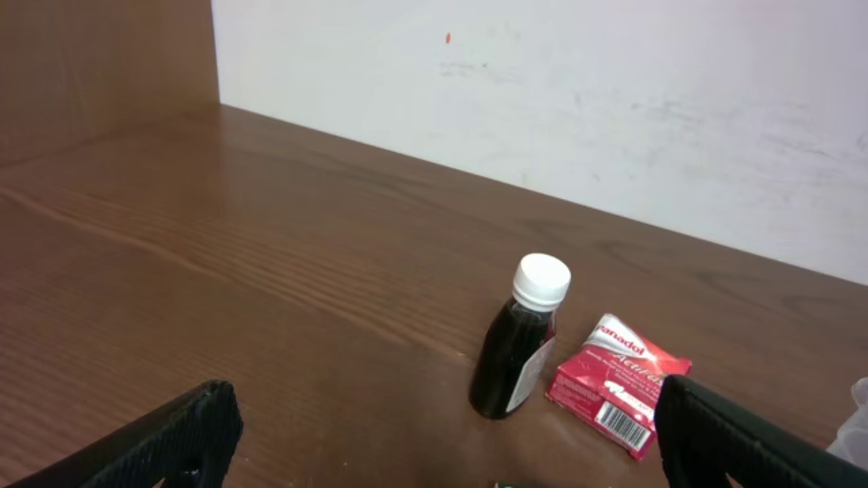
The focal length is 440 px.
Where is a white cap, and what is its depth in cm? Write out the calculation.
Location: (540, 283)
Endpoints: (531, 307), (551, 256)
Apparent span = √((551 - 531)² + (307 - 256)²) = 55 px
Actual span ≈ 3.2 cm
Depth = focal length · actual span / apparent span = 440 · 3.2 / 55 = 25.6 cm
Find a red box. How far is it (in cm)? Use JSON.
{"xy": [606, 384], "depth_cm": 28.6}
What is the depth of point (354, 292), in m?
0.38
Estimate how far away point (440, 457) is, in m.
0.26
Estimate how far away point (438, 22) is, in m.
0.54
